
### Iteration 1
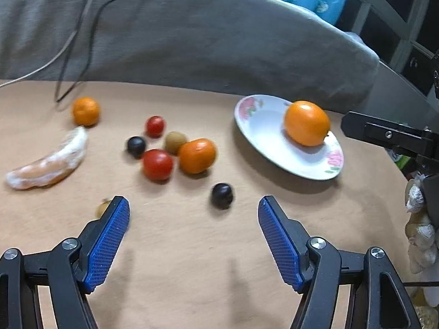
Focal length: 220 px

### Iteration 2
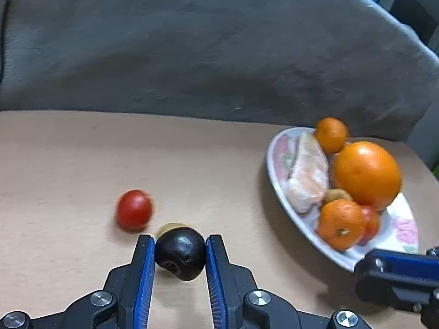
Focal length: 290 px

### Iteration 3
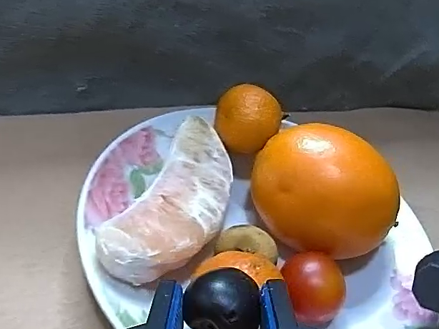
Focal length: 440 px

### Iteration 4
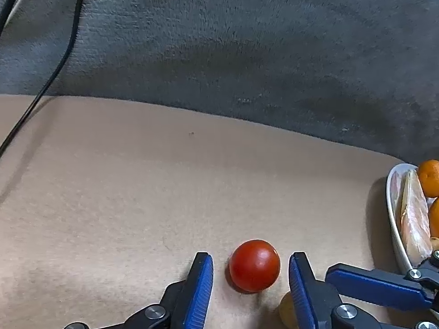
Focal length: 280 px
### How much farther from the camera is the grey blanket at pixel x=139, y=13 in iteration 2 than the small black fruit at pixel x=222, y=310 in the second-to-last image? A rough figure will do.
85 mm

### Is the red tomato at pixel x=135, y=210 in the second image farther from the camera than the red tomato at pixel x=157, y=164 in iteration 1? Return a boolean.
False

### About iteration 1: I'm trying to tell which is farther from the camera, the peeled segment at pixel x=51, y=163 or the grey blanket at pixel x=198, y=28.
The grey blanket

